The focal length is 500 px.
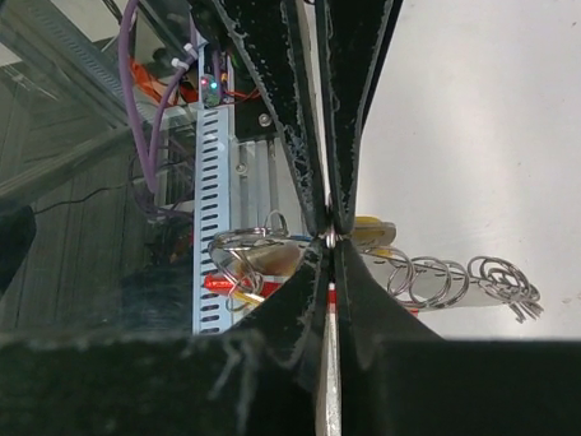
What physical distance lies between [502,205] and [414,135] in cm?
10.5

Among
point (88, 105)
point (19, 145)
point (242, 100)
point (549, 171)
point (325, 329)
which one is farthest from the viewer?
point (88, 105)

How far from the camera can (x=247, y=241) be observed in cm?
15.3

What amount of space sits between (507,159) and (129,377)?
1.453 feet

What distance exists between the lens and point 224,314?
1.494 ft

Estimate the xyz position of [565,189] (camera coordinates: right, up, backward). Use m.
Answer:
(0.233, 0.024, -0.398)

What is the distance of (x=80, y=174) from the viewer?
2.914 ft

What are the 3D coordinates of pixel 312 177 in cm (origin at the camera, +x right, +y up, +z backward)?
(0.6, 1.1, -12.8)

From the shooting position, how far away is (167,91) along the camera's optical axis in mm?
552

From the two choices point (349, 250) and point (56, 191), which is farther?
point (56, 191)

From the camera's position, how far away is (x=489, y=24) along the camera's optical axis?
1.556ft

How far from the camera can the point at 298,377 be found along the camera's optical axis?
0.05 meters

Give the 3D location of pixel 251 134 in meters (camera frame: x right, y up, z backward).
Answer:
(-0.039, 0.086, -0.508)

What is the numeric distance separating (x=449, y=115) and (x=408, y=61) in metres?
0.08

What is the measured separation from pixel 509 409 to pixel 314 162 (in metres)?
0.10

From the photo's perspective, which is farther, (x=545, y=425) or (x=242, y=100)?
(x=242, y=100)

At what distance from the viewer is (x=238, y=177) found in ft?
1.65

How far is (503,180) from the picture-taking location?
417 millimetres

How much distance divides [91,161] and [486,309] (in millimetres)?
765

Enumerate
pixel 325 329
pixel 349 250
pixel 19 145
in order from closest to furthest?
pixel 325 329 → pixel 349 250 → pixel 19 145

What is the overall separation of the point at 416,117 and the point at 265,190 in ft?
0.53

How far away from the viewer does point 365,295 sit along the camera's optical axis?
0.320 feet

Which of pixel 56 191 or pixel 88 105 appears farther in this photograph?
pixel 88 105
